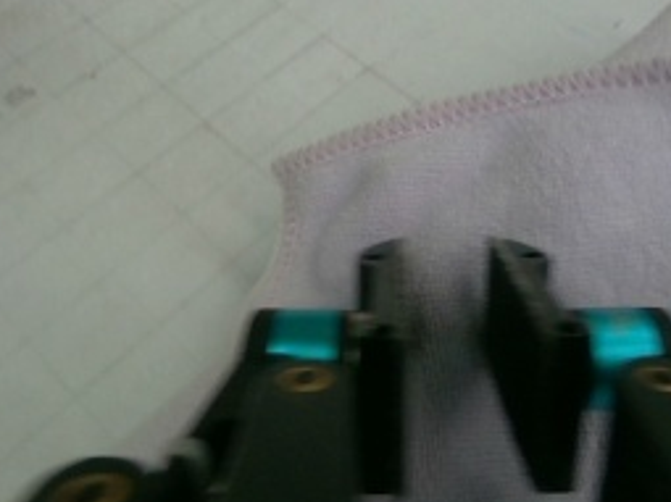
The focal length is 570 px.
The spot at pixel x=651, y=395 is at a depth of 5.9 cm.
Of the spot at pixel x=561, y=9 and the spot at pixel x=232, y=201, the one farther from the camera is the spot at pixel x=561, y=9.
From the viewpoint of this photo, the spot at pixel x=367, y=85 is 17.5 cm away.
